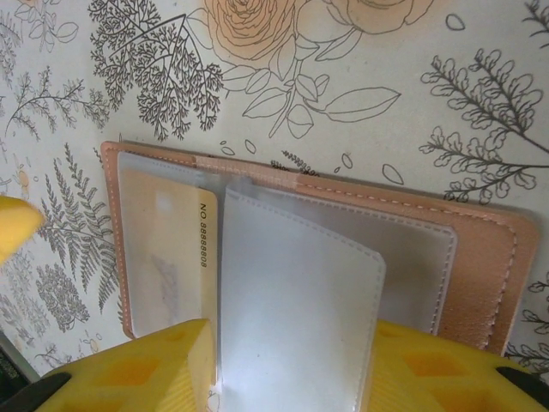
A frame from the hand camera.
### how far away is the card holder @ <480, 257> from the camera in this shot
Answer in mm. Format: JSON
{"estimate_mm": 80}

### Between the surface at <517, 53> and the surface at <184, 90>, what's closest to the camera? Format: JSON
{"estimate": "surface at <517, 53>"}

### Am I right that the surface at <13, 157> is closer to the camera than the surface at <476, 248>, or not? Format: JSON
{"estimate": false}

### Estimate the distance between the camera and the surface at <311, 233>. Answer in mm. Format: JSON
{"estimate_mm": 107}

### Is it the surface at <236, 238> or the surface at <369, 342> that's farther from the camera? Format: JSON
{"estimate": "surface at <236, 238>"}

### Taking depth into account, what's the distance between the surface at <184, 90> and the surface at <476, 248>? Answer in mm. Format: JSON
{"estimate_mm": 108}

